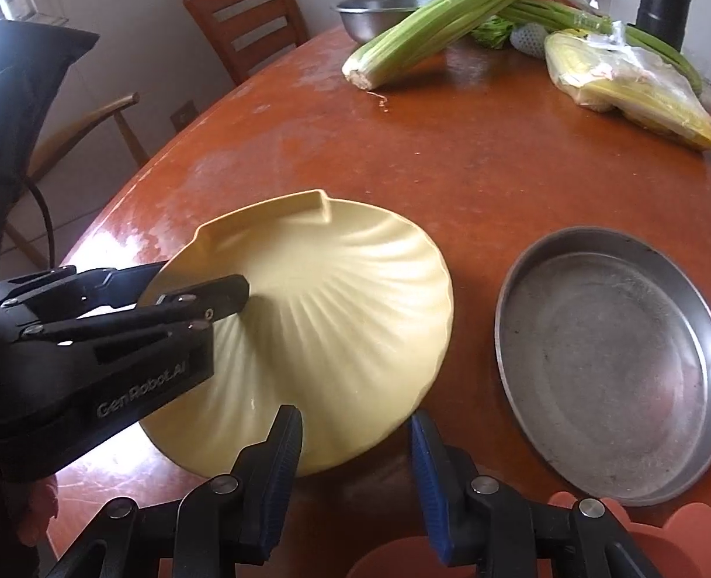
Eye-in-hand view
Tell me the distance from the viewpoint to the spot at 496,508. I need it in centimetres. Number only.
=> 6.3
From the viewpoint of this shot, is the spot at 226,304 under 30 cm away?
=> yes
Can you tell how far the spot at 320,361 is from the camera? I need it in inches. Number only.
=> 5.9
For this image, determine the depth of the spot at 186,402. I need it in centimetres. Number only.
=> 14.3
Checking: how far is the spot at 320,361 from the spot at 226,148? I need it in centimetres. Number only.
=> 23.1
